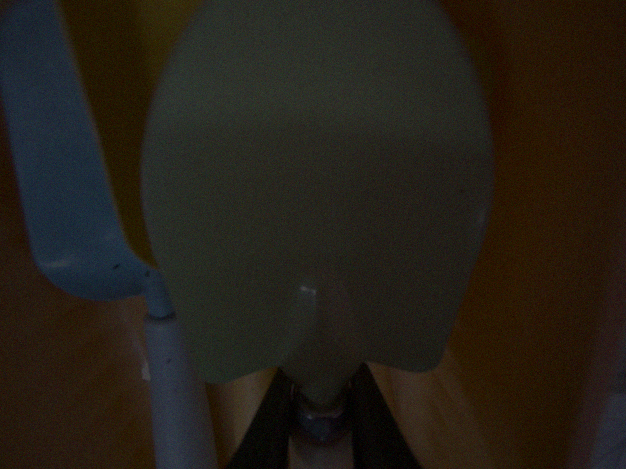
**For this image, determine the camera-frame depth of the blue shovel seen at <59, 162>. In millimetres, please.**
81 mm

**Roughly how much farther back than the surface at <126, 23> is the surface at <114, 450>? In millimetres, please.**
59 mm

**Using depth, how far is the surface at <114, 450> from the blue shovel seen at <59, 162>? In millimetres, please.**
116 mm

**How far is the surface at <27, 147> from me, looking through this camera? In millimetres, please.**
78 mm

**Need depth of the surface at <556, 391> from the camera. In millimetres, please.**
60 mm

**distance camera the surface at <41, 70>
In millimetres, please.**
71 mm

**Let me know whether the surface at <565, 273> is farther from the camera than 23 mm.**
yes

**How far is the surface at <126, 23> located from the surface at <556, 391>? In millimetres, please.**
127 mm

